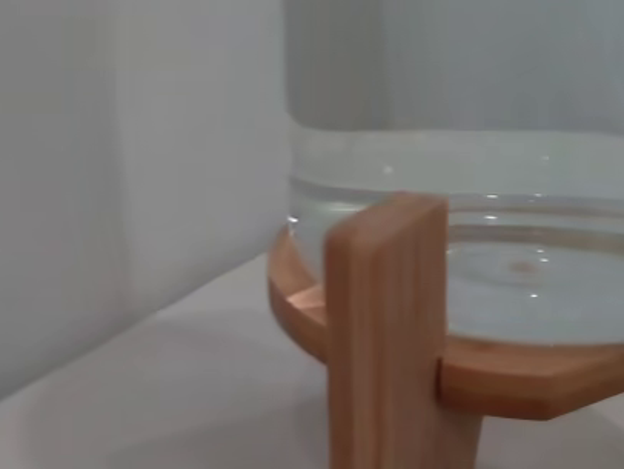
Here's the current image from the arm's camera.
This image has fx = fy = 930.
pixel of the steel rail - not in frame
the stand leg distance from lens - 20.2 centimetres
